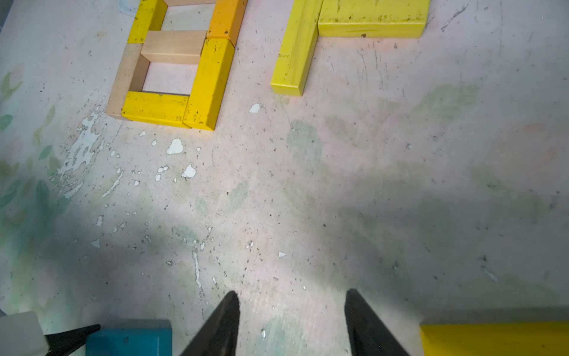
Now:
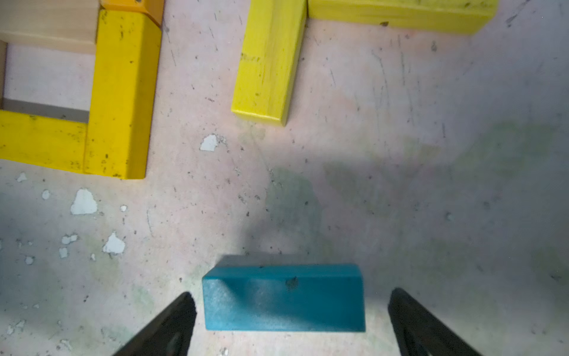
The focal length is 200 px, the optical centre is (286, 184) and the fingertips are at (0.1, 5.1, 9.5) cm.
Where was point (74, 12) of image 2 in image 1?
[192, 41]
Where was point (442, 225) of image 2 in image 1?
[404, 152]
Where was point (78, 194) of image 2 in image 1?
[172, 142]
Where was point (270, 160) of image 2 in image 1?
[291, 116]
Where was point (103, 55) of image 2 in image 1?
[203, 60]
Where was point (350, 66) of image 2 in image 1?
[343, 60]
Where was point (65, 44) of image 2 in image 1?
[183, 58]
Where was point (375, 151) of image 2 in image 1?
[358, 107]
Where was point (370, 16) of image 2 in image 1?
[354, 31]
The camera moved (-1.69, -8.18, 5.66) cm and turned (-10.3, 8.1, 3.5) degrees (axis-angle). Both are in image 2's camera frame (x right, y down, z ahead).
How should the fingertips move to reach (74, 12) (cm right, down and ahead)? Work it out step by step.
Match in image 1: (192, 41)
Lens distortion: small
With the camera's turn undone = (192, 41) rotated by (10.3, -8.1, -3.5) degrees = (121, -32)
Parallax in x = 121 - 74 = 47 px
Pixels from centre = 121 - 286 = -165 px
Depth = (focal length * move right - pixels from centre * move ahead) / parallax = (200 * (-1.69) - (-165) * 5.66) / 47 = (-338 - (-933.9)) / 47 = 595.9 / 47 = 12.7 cm
Right of the camera: about -13.5 cm
Down from the camera: about -10.2 cm
Offset = (right, down, depth) - fingertips = (-13.5, -10.2, 12.7) - (0.1, 5.1, 9.5) = (-13.6, -15.3, 3.2) cm
Would the fingertips close on that exact spot? no
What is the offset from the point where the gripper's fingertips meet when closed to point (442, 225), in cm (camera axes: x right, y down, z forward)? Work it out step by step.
Match in image 1: (404, 152)
Lens distortion: small
With the camera's turn undone = (404, 152) rotated by (10.3, -8.1, -3.5) degrees = (370, 111)
Parallax in y = 111 - 225 = -114 px
Pixels from centre = 111 - 184 = -73 px
Depth = (focal length * move down - pixels from centre * move ahead) / parallax = (200 * (-8.18) - (-73) * 5.66) / (-114) = (-1636 - (-413.18)) / (-114) = -1222.82 / (-114) = 10.7 cm
Right of the camera = (x - centre x) * depth / focal length = (442 - 286) * 10.7 / 200 = 8.3 cm
Down from the camera = (y - centre y) * depth / focal length = (225 - 184) * 10.7 / 200 = 2.2 cm
Offset = (right, down, depth) - fingertips = (8.3, 2.2, 10.7) - (0.1, 5.1, 9.5) = (8.2, -2.9, 1.2) cm
Would the fingertips close on that exact spot? no
